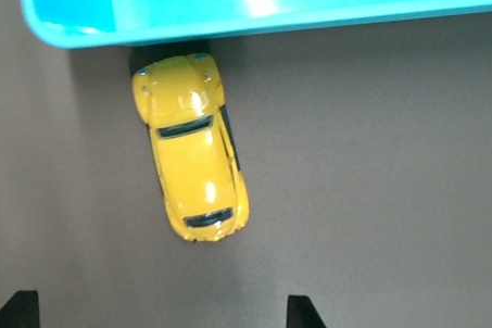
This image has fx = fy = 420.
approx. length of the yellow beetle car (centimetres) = 10.3
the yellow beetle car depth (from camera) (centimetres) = 22.1
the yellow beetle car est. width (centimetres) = 4.2
